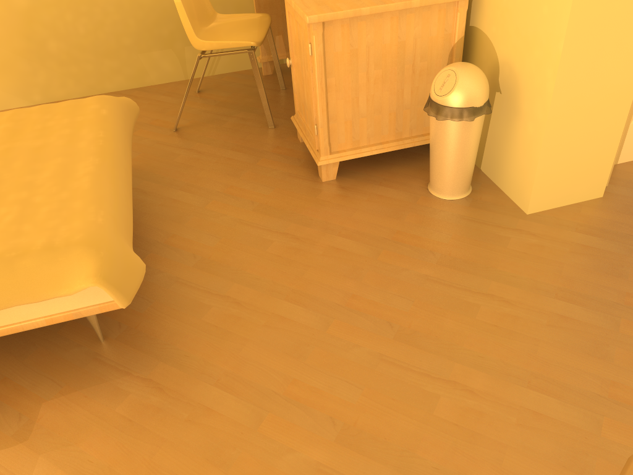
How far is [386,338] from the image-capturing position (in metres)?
1.70

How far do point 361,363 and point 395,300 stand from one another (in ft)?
0.94

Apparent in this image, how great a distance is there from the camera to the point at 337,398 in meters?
1.54

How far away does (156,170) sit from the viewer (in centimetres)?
260

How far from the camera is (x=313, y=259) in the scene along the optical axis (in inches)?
79.4

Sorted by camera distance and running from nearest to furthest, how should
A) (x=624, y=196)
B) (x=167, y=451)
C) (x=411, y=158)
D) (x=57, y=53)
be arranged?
(x=167, y=451) < (x=624, y=196) < (x=411, y=158) < (x=57, y=53)

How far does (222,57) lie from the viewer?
3459 mm

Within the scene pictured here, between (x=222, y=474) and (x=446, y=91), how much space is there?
4.82 ft

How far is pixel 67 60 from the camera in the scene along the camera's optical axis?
3.22 meters

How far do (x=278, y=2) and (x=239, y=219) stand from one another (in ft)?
5.29

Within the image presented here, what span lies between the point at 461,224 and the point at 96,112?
149cm

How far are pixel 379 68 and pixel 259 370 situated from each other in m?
1.29

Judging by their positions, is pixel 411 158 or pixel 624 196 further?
pixel 411 158

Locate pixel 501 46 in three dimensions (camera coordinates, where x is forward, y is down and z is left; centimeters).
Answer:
(207, -72, -70)

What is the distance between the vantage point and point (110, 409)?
156 cm

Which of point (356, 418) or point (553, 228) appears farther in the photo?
point (553, 228)

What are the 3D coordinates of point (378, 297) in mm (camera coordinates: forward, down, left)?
(1838, 202, -206)

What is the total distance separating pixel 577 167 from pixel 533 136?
24 centimetres

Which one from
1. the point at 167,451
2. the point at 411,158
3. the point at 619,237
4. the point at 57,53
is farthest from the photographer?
the point at 57,53

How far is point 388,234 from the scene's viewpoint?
2.10m

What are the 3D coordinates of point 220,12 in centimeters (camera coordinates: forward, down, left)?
(330, -135, 58)

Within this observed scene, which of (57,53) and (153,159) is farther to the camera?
(57,53)

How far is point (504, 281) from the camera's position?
1.86m
